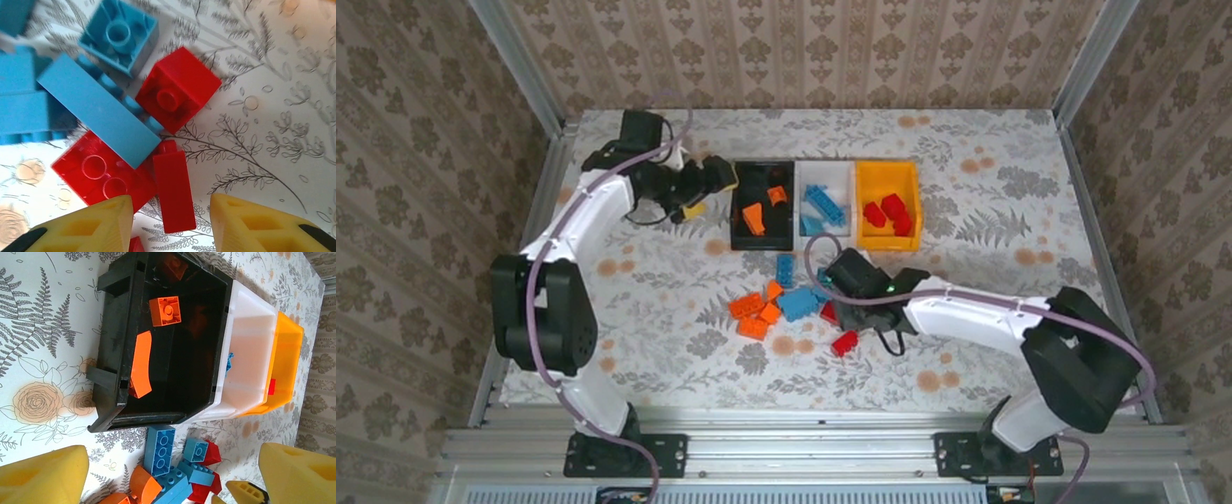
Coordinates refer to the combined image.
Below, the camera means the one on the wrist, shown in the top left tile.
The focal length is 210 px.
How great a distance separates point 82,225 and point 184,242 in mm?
79

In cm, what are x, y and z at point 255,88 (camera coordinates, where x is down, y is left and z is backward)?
(-2.3, -5.4, -12.9)

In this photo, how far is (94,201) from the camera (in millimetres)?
105

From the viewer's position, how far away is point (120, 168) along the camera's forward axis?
0.348ft

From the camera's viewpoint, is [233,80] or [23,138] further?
[233,80]

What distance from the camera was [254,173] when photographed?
0.13 m

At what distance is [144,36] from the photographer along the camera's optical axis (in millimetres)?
116

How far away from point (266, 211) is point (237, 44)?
0.331ft

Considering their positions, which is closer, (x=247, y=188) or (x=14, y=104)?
(x=14, y=104)

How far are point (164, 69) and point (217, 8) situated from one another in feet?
0.21

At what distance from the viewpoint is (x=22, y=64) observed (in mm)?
96

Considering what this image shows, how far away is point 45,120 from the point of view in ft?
0.32

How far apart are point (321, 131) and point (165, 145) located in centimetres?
10.3

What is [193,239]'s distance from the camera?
0.420 feet

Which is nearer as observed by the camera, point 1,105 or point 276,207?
point 1,105

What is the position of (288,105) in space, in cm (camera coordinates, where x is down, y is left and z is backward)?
(-1.3, -7.6, -12.9)

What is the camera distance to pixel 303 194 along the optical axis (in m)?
0.13
